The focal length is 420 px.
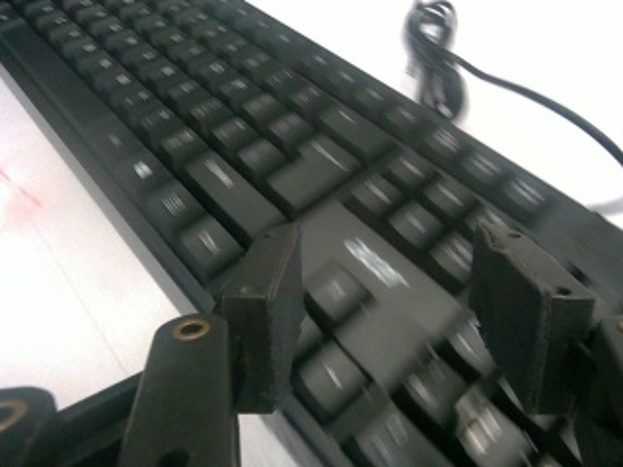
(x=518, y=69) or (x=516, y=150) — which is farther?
(x=518, y=69)

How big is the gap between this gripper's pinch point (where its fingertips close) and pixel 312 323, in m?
0.03

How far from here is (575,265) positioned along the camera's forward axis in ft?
0.44

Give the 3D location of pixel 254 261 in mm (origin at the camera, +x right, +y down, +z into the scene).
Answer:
(-11, 6, 84)

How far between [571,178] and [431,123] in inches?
2.86

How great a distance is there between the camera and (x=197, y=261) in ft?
0.47

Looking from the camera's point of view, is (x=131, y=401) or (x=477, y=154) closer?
(x=131, y=401)

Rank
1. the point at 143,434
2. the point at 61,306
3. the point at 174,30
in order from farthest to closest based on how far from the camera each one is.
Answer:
the point at 174,30 > the point at 61,306 > the point at 143,434

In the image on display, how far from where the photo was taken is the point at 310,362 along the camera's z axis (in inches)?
4.82

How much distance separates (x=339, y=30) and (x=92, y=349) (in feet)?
0.74

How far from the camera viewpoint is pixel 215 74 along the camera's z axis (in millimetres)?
205

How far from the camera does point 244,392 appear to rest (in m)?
0.08

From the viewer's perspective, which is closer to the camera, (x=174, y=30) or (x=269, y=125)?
(x=269, y=125)

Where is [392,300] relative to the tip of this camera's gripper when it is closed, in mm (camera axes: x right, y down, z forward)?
(7, 15, 23)

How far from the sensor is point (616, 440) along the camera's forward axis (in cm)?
5.7

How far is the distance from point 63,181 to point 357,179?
0.432 feet

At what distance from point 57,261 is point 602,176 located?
23.6cm

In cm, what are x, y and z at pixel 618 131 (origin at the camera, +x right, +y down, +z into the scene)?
(15.9, -5.3, 20.4)

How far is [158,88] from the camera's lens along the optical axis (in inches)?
7.96

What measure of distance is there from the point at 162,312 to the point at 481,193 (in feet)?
0.41

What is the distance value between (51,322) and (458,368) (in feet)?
0.45

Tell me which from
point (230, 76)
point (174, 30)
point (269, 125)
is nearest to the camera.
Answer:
point (269, 125)

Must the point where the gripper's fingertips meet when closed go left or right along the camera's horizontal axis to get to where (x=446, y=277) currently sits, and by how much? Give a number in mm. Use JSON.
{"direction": "right", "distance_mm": 25}

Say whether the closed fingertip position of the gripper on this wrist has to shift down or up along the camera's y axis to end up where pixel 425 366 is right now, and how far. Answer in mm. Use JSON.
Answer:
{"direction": "down", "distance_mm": 32}

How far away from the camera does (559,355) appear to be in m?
0.07

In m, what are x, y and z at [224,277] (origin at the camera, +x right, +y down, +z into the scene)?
(-0.028, 0.014, 0.141)

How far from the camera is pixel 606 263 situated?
0.14m
